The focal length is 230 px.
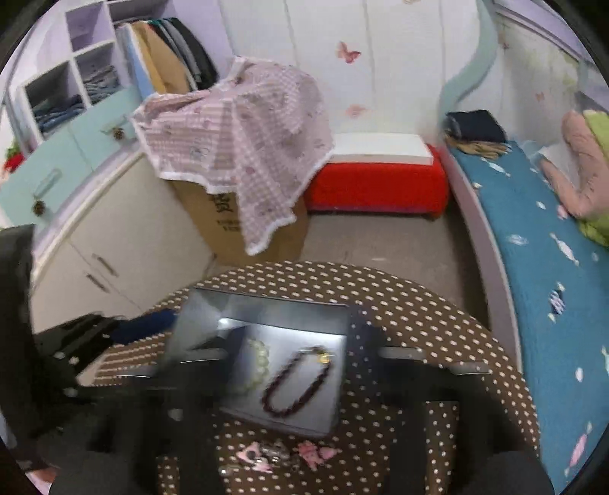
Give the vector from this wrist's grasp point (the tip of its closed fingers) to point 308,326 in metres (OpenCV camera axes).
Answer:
(0.007, 0.031, 0.081)

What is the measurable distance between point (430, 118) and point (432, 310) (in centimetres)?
134.8

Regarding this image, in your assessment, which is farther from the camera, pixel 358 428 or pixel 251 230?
pixel 251 230

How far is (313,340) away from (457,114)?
130.6 centimetres

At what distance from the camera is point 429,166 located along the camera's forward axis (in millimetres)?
983

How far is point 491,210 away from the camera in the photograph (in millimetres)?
637

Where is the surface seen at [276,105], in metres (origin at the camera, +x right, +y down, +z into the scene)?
(-0.090, -0.552, 0.753)

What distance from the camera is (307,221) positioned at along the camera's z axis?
1.356 metres

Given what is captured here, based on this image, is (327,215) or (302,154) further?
(327,215)

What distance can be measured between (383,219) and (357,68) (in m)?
0.888

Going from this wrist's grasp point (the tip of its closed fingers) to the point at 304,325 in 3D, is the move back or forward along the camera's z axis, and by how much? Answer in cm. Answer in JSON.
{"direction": "forward", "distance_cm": 8.1}

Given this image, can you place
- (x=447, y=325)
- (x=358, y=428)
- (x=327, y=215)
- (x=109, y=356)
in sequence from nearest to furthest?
(x=358, y=428)
(x=447, y=325)
(x=109, y=356)
(x=327, y=215)

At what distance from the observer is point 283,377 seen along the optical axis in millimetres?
196

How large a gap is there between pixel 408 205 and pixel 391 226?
156mm

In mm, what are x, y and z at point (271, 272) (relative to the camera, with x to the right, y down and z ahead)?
(-35, 24, 282)

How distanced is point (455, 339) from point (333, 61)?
4.429 ft

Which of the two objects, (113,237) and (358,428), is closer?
(358,428)

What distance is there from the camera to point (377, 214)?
52.45 inches

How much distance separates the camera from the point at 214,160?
68.2cm

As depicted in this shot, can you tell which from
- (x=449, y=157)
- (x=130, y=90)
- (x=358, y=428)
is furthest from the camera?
(x=449, y=157)

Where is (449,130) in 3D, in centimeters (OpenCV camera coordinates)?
(77.4, -63.6, 91.7)

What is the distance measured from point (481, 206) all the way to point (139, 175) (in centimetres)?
132.1

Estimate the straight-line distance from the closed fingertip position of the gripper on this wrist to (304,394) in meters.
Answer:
0.102

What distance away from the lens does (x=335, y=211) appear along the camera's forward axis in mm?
1407

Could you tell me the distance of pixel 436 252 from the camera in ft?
3.555

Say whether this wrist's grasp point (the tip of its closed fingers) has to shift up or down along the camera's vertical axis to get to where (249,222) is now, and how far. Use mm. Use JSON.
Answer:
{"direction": "up", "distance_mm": 139}

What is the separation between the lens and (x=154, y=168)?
2.431 ft
